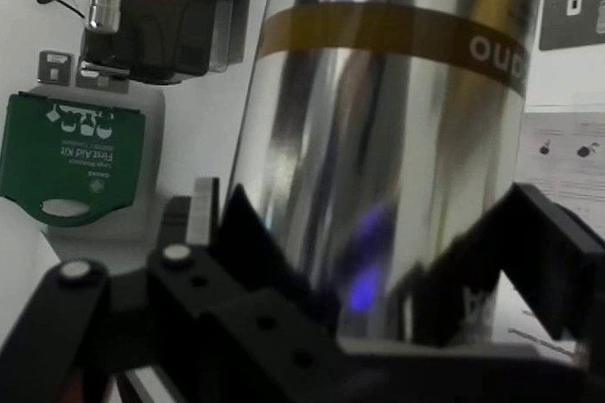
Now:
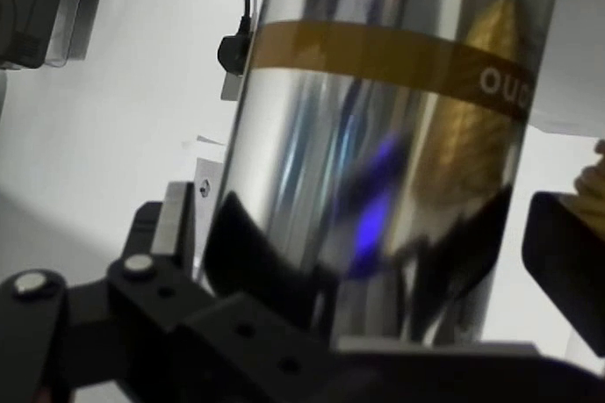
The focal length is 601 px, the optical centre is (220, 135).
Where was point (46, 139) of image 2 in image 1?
[214, 142]
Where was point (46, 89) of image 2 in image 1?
[207, 97]
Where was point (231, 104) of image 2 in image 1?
hidden
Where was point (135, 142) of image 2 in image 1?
hidden
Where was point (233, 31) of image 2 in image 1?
hidden
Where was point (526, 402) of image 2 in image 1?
on the gripper
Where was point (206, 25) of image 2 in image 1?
hidden
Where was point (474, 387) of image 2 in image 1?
on the gripper
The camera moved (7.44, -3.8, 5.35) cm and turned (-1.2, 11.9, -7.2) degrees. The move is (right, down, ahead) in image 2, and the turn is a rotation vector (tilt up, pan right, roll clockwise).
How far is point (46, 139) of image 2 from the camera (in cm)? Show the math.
Same point in image 1: (214, 142)
Lens distortion: small
With the camera's turn undone = (214, 142) rotated by (1.2, -11.9, 7.2) degrees = (87, 121)
Parallax in x = 87 - 46 = 41 px
Pixels from centre = 87 - 220 = -133 px
Depth = (focal length * move right - pixels from centre * move ahead) / parallax = (601 * 7.44 - (-133) * 5.35) / 41 = (4471.44 - (-711.55)) / 41 = 5182.99 / 41 = 126.4 cm
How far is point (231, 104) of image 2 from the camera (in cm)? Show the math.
Same point in image 1: hidden, so can't triangulate
Depth by eye ~ 73.6 cm
